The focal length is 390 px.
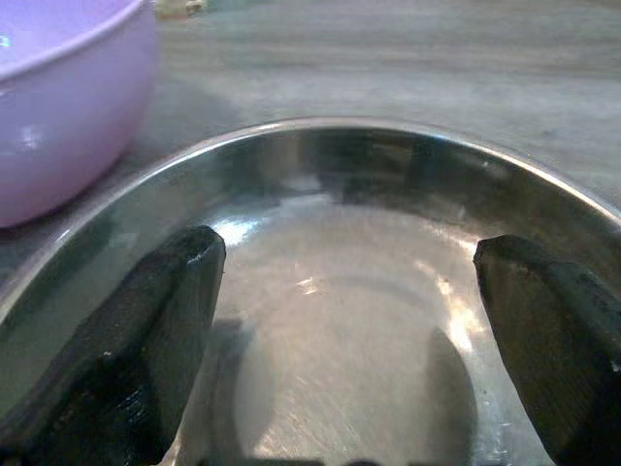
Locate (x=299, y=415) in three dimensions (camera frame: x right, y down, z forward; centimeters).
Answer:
(-0.3, 4.9, 10.3)

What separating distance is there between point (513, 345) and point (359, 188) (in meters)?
0.07

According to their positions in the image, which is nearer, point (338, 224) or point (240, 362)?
point (240, 362)

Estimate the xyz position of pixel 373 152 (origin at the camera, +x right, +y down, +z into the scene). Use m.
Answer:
(0.021, -0.025, 0.129)

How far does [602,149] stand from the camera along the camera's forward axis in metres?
0.17

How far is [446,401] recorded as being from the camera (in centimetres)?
10.4

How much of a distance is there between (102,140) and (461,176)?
117 mm

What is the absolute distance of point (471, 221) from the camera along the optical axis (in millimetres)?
128

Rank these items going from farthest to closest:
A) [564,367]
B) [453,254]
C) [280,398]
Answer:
[453,254], [280,398], [564,367]

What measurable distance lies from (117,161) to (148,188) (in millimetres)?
57

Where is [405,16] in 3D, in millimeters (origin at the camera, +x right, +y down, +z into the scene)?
(64, -142, 264)

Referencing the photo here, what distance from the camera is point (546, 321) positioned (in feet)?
0.23

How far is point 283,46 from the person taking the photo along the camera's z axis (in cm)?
23.3

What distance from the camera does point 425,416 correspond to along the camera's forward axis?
0.333 ft

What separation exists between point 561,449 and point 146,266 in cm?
8.2

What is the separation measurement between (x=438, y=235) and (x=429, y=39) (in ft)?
0.53

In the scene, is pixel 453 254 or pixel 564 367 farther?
pixel 453 254

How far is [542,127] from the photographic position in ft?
0.58

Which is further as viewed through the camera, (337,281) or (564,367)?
(337,281)

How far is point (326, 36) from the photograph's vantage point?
24.3 cm

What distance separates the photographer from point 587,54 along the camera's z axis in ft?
0.74

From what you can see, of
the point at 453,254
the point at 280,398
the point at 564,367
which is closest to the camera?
the point at 564,367

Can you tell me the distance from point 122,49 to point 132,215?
49 mm
